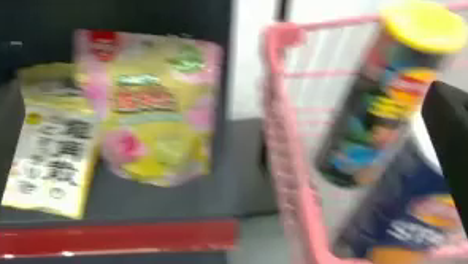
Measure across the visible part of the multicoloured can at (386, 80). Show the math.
Actual size ≈ 21.2 cm
Endpoints: (323, 176), (438, 5)
Size in the image = sqrt((438 - 323)^2 + (176 - 5)^2) = 206 px
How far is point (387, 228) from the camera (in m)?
0.40
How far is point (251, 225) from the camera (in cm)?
125.3
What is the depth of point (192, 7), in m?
0.78
